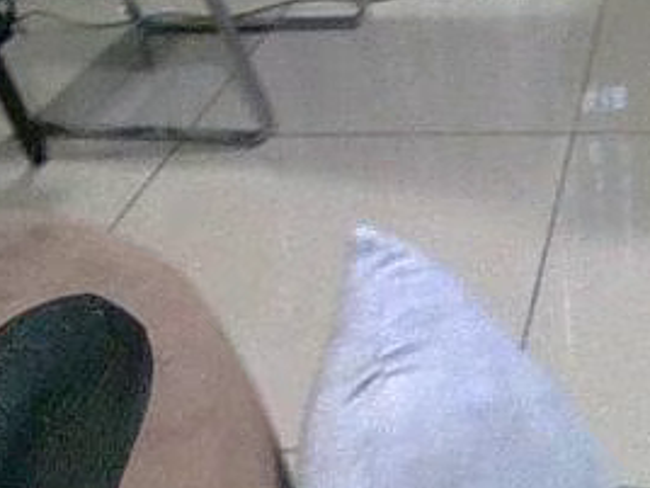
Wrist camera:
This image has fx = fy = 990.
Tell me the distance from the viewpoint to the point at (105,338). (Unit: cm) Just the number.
9.1
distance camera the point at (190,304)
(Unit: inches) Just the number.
19.3
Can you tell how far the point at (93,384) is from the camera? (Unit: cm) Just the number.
8.4
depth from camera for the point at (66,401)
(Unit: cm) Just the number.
7.8
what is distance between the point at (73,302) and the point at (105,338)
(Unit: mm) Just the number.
9
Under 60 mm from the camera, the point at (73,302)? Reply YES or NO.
NO
